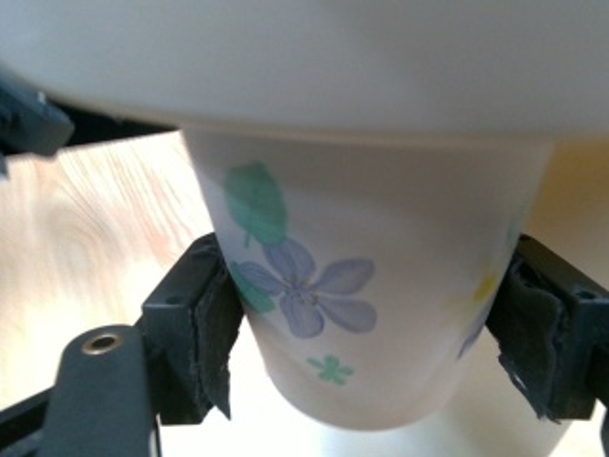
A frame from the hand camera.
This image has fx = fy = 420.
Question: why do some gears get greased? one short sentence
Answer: Grease cuts friction and wear between the meshing teeth.

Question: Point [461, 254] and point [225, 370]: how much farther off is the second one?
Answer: 0.023 m.

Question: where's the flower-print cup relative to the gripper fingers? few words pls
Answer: Between the two black fingers

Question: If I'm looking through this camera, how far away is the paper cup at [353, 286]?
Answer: 0.058 m.

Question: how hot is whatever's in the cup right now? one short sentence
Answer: I can't tell the temperature of anything from a photo.

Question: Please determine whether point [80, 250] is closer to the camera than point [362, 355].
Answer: No.

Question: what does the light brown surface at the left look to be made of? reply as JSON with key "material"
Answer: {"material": "wood or wood-look laminate"}

